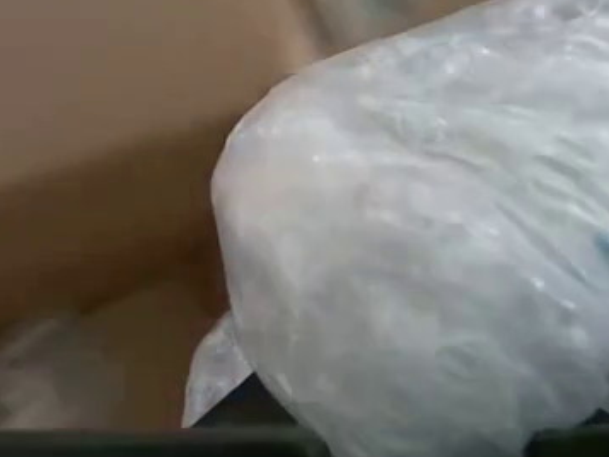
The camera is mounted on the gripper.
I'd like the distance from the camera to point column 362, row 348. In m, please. 0.06
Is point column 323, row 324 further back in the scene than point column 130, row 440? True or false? True.
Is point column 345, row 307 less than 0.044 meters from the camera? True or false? False.
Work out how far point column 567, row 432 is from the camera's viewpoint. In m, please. 0.04
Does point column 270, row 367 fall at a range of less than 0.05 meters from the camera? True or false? False.
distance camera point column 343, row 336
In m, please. 0.06
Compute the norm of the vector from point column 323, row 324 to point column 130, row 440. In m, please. 0.03
